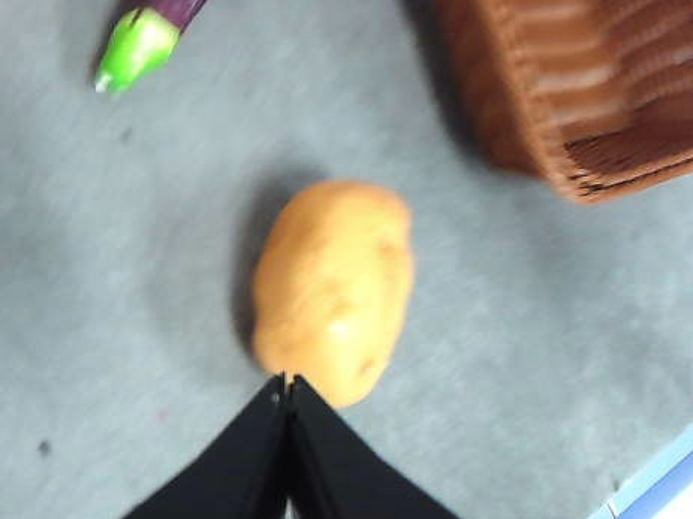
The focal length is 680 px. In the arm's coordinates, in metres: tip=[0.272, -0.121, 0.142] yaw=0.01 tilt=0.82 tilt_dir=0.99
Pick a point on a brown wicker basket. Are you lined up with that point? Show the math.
Brown wicker basket: pixel (599, 91)
Going straight down, the gripper lands at: (98, 431)
Error right in the image ≈ 0.300 m
Error up in the image ≈ 0.216 m
Image right, in the arm's axes = (cos(yaw), sin(yaw)) = (cos(0.01), sin(0.01)) = (1.000, 0.010)
Image up, in the arm's axes = (-sin(yaw), cos(yaw)) = (-0.010, 1.000)
Move = error right × image right + error up × image up = 0.300 × (1.000, 0.010) + 0.216 × (-0.010, 1.000) = (0.298, 0.219) m
Target = tip + move = (0.272, -0.121) + (0.298, 0.219) = (0.570, 0.098) m
Length of the move = √(0.298² + 0.219²) = 0.370 m
Lined up (within 0.02 m)? 0.370 ≥ 0.02, so no
